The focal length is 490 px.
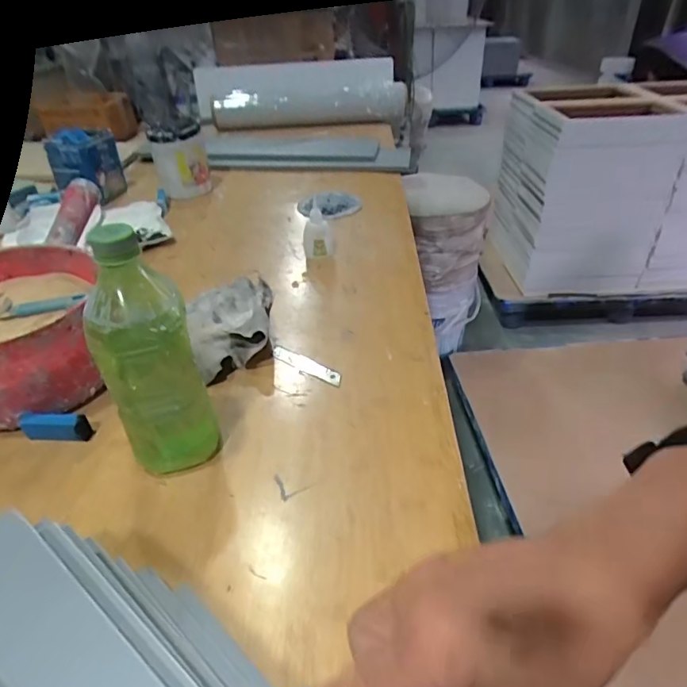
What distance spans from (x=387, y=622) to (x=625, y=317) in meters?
1.97

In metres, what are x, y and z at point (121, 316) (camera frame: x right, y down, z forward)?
(-0.158, -0.019, 0.349)

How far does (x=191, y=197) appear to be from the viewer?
0.96 metres

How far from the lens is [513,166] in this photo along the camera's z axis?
1.84 m

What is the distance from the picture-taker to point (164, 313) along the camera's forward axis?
14.14 inches

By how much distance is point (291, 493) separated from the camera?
41.6 centimetres

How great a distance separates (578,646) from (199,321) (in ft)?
1.72

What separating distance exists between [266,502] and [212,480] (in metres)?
0.06

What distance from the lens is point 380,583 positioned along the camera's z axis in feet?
1.16

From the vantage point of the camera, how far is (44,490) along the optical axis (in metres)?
0.42

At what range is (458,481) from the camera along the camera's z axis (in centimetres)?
42.0

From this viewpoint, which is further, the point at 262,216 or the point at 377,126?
the point at 377,126

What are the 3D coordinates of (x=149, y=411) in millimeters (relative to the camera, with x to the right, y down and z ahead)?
(-153, 54, 387)

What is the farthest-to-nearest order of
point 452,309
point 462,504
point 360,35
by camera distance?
1. point 360,35
2. point 452,309
3. point 462,504

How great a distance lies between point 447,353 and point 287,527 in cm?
122.6

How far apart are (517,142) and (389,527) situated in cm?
178.0

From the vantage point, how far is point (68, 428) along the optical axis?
461mm

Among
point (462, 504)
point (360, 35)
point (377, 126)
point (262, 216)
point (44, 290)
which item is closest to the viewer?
point (462, 504)

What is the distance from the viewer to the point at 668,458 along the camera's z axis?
0.23 m

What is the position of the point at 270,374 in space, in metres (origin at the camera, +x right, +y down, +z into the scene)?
(-0.080, 0.034, 0.539)

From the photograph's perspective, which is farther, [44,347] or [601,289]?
[601,289]

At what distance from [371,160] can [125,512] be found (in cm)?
83.5
